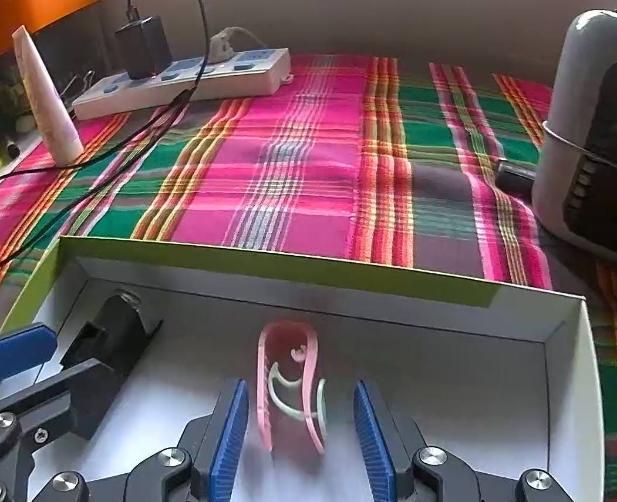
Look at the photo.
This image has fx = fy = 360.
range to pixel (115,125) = 13in
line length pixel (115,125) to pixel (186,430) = 14in
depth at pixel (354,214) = 8in
